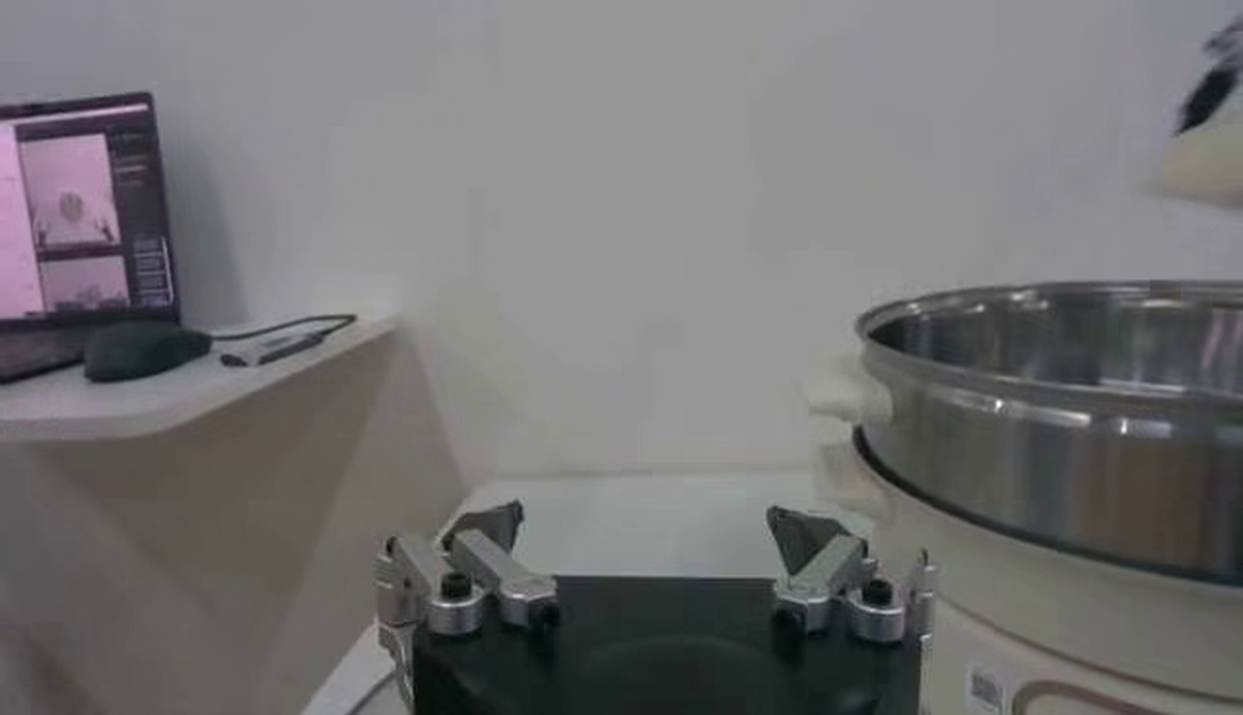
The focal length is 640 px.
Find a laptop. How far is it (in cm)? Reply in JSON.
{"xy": [84, 204], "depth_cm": 72.3}
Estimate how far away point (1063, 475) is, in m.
0.254
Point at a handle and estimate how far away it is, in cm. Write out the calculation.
Location: (847, 395)
Opposite edges: (805, 390), (886, 390)
Span in the image = 886 - 805 = 81 px
Physical span ≈ 4.5 cm
Depth = focal length * physical span / span in the image = 640 * 4.5 / 81 = 35.6 cm
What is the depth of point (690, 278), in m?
0.689
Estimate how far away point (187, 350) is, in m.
0.556
